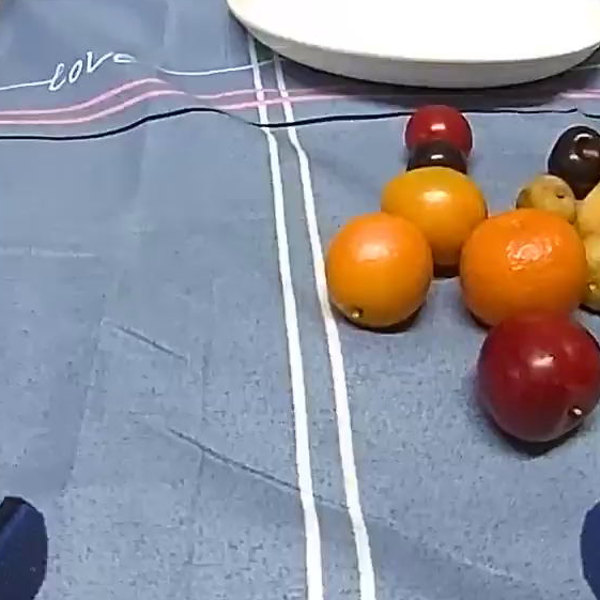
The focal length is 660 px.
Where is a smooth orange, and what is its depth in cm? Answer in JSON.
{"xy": [523, 259], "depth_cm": 20.6}
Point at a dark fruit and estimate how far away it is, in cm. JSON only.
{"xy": [540, 365], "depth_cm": 17.8}
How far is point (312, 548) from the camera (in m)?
0.168
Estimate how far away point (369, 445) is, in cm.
19.8
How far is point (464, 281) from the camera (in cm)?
22.1
